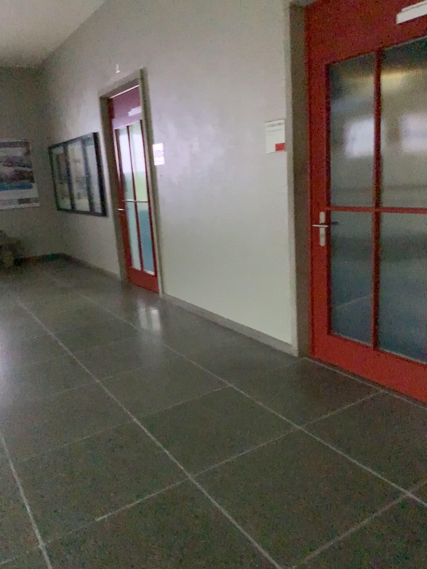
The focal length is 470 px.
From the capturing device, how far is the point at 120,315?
190 inches

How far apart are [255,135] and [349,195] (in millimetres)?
1150

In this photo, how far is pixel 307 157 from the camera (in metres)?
3.15

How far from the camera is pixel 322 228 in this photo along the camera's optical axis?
3.17 metres

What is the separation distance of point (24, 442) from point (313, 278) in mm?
2078

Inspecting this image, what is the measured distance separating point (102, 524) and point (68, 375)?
1.64 metres

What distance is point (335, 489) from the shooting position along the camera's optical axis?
206cm

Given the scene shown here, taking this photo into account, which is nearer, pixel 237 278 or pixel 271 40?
pixel 271 40

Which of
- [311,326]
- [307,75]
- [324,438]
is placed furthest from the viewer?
[311,326]

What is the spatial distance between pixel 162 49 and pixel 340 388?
3.57 m

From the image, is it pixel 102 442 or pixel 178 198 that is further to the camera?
pixel 178 198

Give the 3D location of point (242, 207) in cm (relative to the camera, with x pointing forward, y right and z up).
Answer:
(385, 24, 59)

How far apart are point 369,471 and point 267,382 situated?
1.06 m

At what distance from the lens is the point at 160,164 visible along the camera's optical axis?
4.98m

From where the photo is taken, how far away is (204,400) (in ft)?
9.68

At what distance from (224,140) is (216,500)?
9.20 feet

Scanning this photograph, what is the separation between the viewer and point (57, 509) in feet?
6.74

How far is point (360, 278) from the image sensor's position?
4.17 meters

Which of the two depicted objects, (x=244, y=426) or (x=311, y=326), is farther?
(x=311, y=326)

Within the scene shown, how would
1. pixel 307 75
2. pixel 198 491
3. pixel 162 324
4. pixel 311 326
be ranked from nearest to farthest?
1. pixel 198 491
2. pixel 307 75
3. pixel 311 326
4. pixel 162 324

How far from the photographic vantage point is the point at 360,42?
269cm

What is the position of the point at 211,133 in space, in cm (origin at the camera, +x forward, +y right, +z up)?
(404, -1, 125)

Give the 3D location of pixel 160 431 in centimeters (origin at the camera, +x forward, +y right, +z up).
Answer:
(262, -29, -85)
